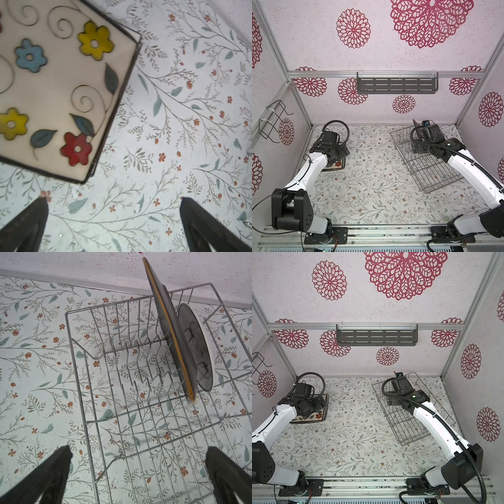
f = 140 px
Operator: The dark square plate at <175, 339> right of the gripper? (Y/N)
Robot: Y.
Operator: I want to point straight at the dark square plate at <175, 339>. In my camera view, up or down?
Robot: Up.
